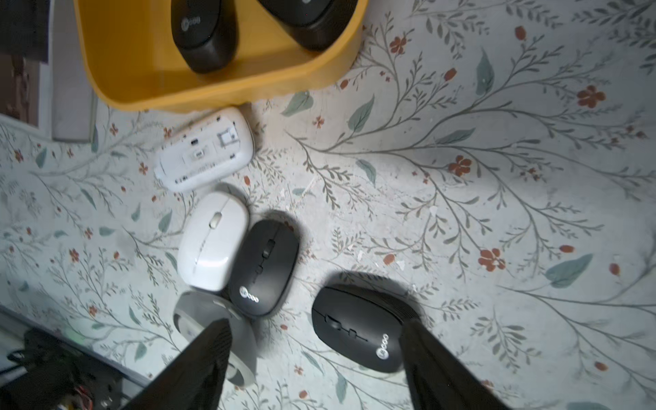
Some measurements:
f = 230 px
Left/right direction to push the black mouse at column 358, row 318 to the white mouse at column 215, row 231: left.
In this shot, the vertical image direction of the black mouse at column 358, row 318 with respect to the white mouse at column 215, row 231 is down.
